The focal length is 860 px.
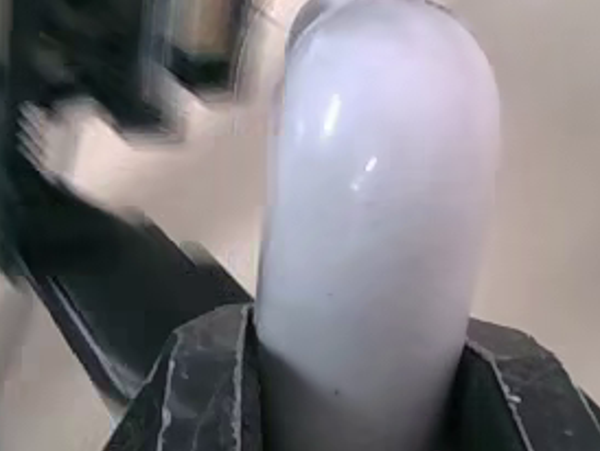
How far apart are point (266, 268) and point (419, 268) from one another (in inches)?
0.58

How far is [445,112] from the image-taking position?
7.3 centimetres

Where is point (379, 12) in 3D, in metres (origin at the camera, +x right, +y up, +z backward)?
(0.007, 0.019, -0.077)

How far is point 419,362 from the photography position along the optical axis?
0.255 feet

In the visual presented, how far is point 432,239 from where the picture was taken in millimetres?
74

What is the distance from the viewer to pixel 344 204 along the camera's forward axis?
73mm

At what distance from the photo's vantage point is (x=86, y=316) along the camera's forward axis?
0.13m

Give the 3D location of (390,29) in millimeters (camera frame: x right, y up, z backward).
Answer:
(8, 17, -75)

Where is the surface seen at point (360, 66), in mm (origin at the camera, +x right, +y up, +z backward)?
(5, 14, -73)

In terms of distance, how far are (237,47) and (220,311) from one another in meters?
0.08

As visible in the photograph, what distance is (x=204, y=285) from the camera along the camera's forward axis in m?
0.14

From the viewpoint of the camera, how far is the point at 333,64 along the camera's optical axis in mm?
74

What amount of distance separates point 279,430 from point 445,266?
23 millimetres

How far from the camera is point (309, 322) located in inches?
3.02

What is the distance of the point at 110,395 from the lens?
4.92 inches
